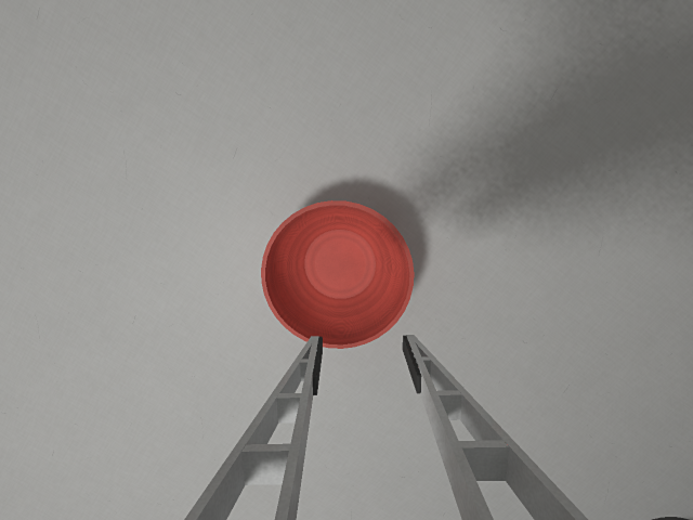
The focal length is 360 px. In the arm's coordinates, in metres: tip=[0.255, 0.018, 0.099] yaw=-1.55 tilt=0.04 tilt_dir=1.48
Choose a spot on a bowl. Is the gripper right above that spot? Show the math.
Bowl: pixel (337, 274)
Going straight down, the gripper lands at: (361, 271)
Error right in the picture ≈ -0.020 m
Error up in the picture ≈ -0.003 m
Picture right, in the arm's axes = (cos(yaw), sin(yaw)) = (cos(-1.55), sin(-1.55)) = (0.021, -1.000)
Picture up, in the arm's axes = (-sin(yaw), cos(yaw)) = (1.000, 0.021)
Move = error right × picture right + error up × picture up = -0.020 × (0.021, -1.000) + (-0.003) × (1.000, 0.021) = (-0.003, 0.020) m
Target = tip + move = (0.255, 0.018) + (-0.003, 0.020) = (0.252, 0.038) m
Length of the move = √((-0.003)² + 0.020²) = 0.02022 m
Lined up (within 0.02 m)? 0.02022 ≥ 0.02, so no
